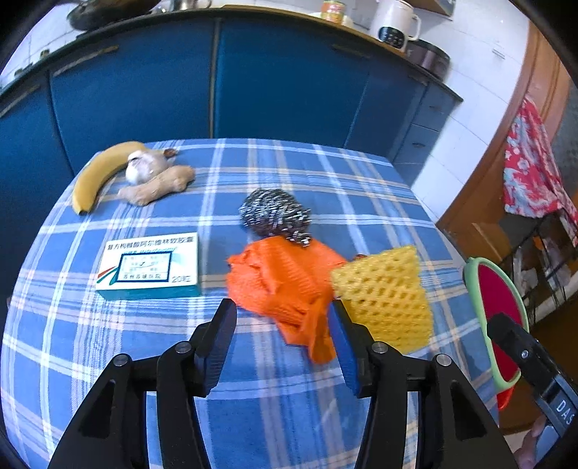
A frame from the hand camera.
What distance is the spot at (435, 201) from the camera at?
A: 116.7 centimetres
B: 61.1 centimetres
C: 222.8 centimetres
A

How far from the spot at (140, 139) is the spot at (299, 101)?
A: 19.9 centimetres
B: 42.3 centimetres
B

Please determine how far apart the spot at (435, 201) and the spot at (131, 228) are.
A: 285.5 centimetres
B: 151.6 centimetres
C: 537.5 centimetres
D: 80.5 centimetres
B

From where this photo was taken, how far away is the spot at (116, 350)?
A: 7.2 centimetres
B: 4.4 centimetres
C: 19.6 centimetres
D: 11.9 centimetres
D

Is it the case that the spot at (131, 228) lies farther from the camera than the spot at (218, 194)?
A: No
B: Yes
A

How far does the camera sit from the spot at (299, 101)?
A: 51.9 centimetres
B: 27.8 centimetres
A

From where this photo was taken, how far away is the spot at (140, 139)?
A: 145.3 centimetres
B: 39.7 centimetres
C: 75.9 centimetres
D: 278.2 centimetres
B

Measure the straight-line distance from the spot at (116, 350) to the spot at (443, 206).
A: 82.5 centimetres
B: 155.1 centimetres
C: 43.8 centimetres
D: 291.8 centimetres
B

